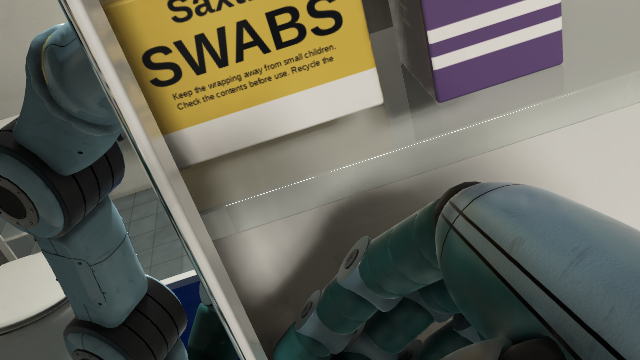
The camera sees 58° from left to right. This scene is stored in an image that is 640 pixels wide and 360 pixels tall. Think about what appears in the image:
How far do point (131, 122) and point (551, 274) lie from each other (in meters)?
0.092

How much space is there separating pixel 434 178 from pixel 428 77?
129mm

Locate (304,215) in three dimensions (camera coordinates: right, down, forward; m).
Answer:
(-0.008, 0.019, 0.314)

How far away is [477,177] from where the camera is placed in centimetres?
32.1

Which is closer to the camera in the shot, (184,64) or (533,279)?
(533,279)

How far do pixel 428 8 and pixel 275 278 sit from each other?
0.653ft

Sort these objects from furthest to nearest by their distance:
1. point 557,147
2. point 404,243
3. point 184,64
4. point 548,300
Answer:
point 557,147, point 184,64, point 404,243, point 548,300

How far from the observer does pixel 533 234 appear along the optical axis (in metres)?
0.103

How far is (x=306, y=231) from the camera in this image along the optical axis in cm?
31.9

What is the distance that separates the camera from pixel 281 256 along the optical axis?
1.066 feet

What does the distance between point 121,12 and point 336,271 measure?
0.676 feet

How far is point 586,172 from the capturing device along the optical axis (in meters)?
0.333

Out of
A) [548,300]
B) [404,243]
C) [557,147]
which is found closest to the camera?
[548,300]

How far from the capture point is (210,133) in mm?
199

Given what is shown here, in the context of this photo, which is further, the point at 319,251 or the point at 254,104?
the point at 319,251

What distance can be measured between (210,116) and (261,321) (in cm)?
18.5

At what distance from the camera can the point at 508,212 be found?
0.115m

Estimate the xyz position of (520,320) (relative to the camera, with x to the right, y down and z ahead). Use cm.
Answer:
(3.2, 2.3, 9.3)

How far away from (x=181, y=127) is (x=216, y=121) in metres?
0.012

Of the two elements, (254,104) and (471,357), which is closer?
(471,357)

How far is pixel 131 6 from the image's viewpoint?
0.173 metres

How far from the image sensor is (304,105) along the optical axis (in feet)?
0.654

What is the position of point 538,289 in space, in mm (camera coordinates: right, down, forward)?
(35, 17, 92)
